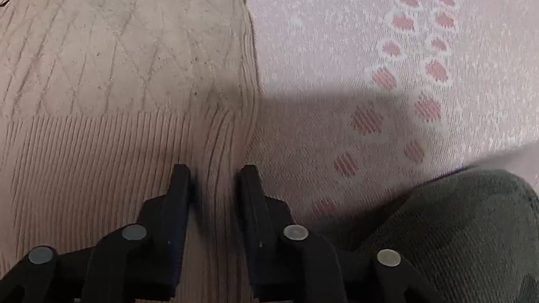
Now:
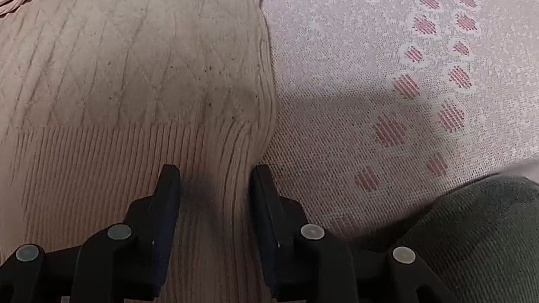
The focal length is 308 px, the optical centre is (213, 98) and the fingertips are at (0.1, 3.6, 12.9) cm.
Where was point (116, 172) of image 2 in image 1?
[103, 159]
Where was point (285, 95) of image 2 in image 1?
[267, 85]
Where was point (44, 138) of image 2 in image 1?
[33, 127]
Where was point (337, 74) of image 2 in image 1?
[317, 67]
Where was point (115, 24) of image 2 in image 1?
[104, 17]
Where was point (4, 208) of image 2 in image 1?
out of view
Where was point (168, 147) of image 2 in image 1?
[155, 134]
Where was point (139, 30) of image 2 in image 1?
[127, 24]
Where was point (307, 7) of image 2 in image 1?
[290, 3]
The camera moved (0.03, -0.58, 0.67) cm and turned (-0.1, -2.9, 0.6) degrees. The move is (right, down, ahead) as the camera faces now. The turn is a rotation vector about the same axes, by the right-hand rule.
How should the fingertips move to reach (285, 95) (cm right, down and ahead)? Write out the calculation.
Same point in image 1: (267, 85)
Lens distortion: small
Without the rotation = (267, 85) rotated by (0.1, 2.9, -0.6) degrees = (283, 84)
Parallax in y = 84 - 95 = -11 px
Pixels from centre = 84 - 98 = -14 px
Depth = (focal length · move down - pixels from centre · move ahead) / parallax = (308 · (-0.58) - (-14) · 0.67) / (-11) = (-178.64 - (-9.38)) / (-11) = -169.26 / (-11) = 15.4 cm
Right of the camera = (x - centre x) · depth / focal length = (285 - 213) · 15.4 / 308 = 3.6 cm
Down from the camera = (y - centre y) · depth / focal length = (95 - 98) · 15.4 / 308 = -0.2 cm
Offset = (right, down, depth) - fingertips = (3.6, -0.2, 15.4) - (0.1, 3.6, 12.9) = (3.5, -3.8, 2.5) cm
Between the fingers? no
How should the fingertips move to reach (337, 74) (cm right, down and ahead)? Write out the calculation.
Same point in image 1: (317, 67)
Lens distortion: small
Without the rotation = (317, 67) rotated by (0.1, 2.9, -0.6) degrees = (334, 65)
Parallax in y = 65 - 74 = -9 px, too small to triangulate
Depth ≈ 14.5 cm
Right of the camera ≈ 6.2 cm
Down from the camera ≈ -1.2 cm
Offset = (right, down, depth) - fingertips = (6.2, -1.2, 14.5) - (0.1, 3.6, 12.9) = (6.1, -4.8, 1.6) cm
Between the fingers? no
